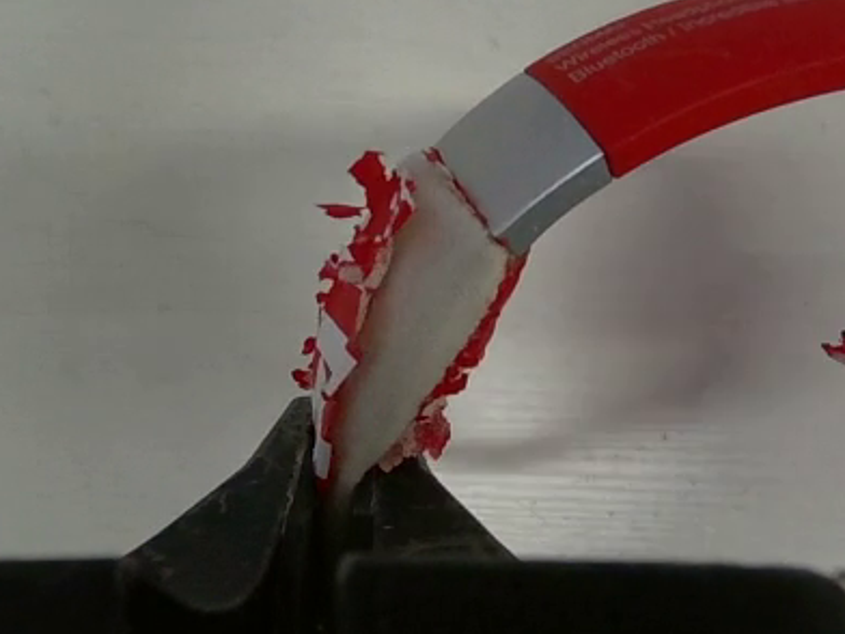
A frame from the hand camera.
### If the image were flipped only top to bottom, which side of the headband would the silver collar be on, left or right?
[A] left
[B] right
A

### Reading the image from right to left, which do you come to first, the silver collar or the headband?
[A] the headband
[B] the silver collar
A

